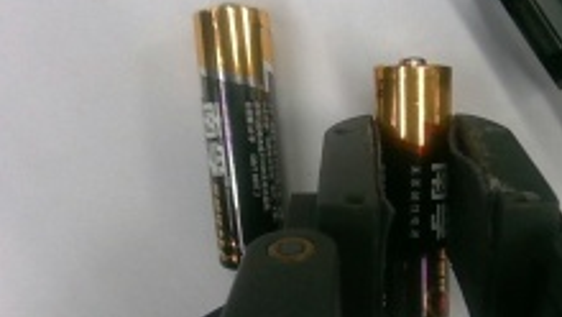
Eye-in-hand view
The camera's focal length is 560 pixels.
- Which of pixel <412, 100> and pixel <420, 3> is at the front, depth-wise?
- Pixel <412, 100> is nearer the lens.
- How far apart are pixel <420, 3> and pixel <307, 80> in real space, point to point? Round it.
- That's roughly 3 centimetres.
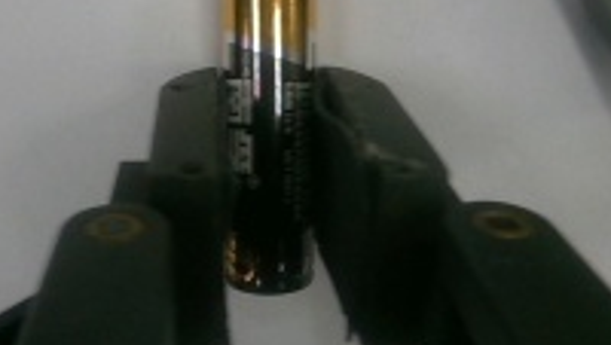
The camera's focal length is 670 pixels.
- Which of pixel <328, 190> and pixel <303, 309> is at the front, depth-wise?
- Pixel <328, 190> is nearer the lens.
- How far apart are pixel <502, 65> and pixel <270, 120> in real space, point to point? Round it.
- That's roughly 4 centimetres.
